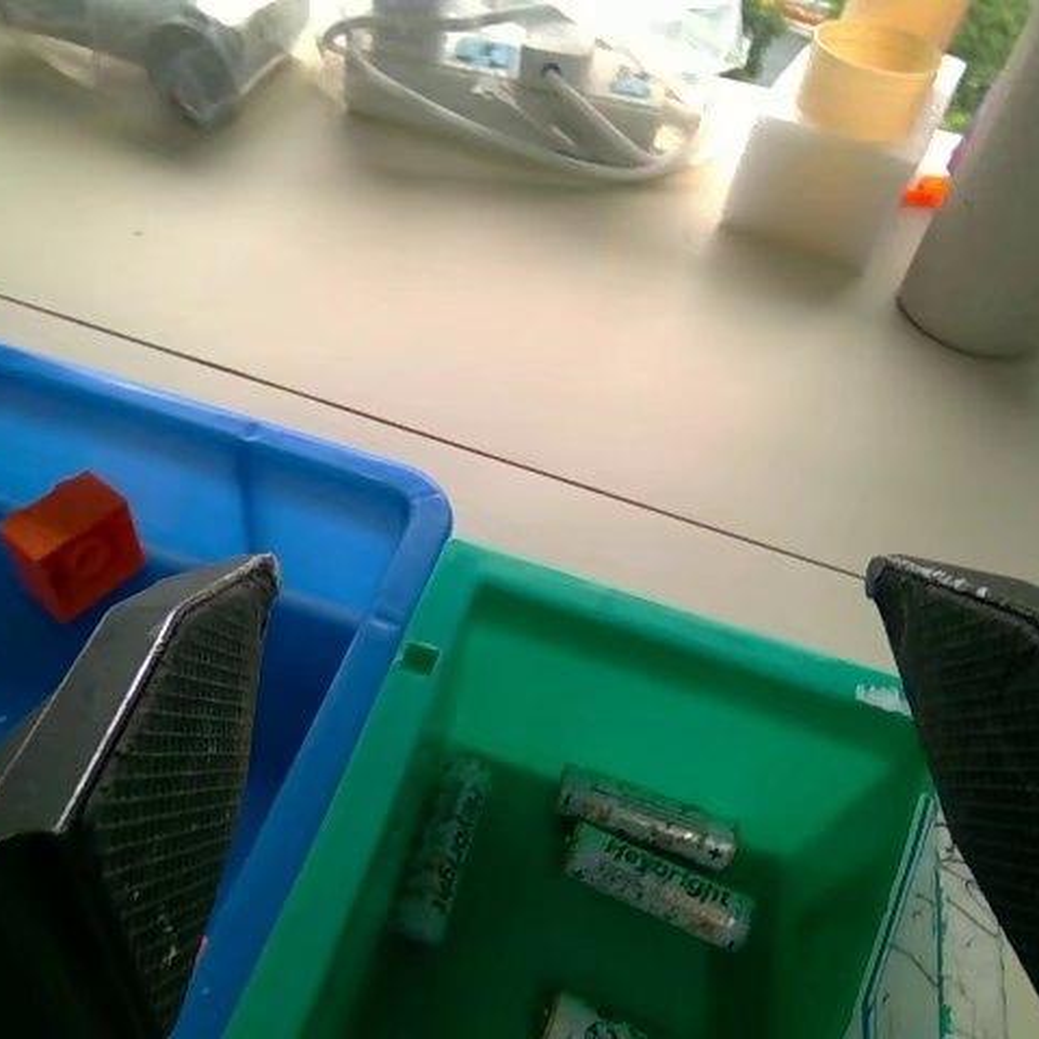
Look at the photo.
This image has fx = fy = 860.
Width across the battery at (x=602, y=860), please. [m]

The true width of the battery at (x=602, y=860) is 0.013m.

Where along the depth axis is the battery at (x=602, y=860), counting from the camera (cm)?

The estimated depth of the battery at (x=602, y=860) from the camera is 20.4cm.

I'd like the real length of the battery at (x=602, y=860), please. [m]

The longest side of the battery at (x=602, y=860) is approximately 0.044m.

